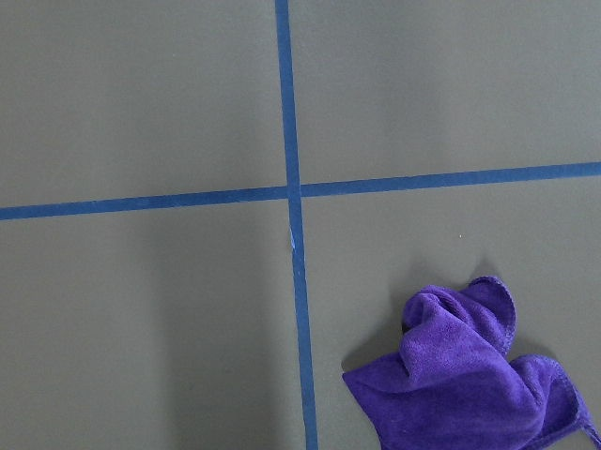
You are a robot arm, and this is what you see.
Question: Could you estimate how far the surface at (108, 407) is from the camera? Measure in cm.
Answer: 35.2 centimetres

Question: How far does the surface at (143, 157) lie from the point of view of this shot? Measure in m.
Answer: 0.344 metres

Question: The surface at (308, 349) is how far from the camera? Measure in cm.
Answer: 34.2 centimetres

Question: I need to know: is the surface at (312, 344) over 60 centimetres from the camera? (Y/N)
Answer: N

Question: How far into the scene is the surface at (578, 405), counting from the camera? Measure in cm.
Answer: 32.1 centimetres

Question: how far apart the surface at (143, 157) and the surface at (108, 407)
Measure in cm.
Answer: 20.5 centimetres

